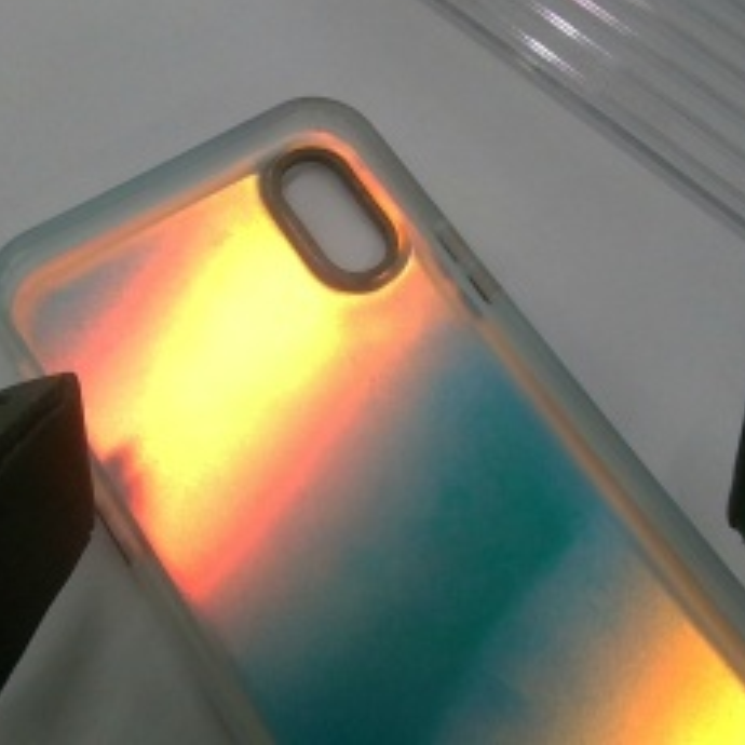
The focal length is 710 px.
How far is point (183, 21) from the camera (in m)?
0.148
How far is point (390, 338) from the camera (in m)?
0.127
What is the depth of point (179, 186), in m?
0.133
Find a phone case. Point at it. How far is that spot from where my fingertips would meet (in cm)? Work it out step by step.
Where the fingertips would meet: at (400, 403), depth ≈ 11.4 cm
Phone case: at (364, 455), depth ≈ 11.8 cm
Forward = object depth − fingertip depth = 11.8 − 11.4 = 0.4 cm
Right of the fingertips ≈ -0.6 cm
Down from the fingertips ≈ 0.9 cm
Total distance = √(forward² + right² + down²) = √(0.4² + (-0.6)² + 0.9²) = 1.2 cm
